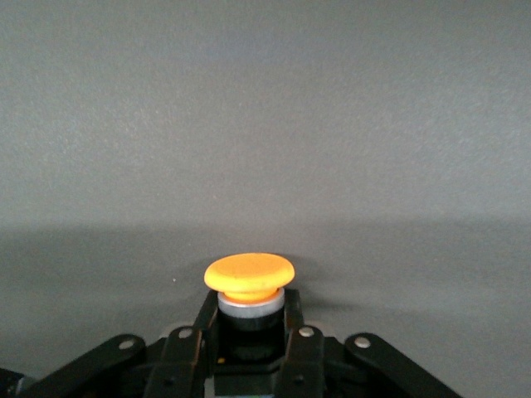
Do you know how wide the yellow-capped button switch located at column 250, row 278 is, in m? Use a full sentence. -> The yellow-capped button switch located at column 250, row 278 is roughly 0.039 m across.
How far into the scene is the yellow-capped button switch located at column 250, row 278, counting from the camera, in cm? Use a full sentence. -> The yellow-capped button switch located at column 250, row 278 appears at a camera distance of 13.7 cm.
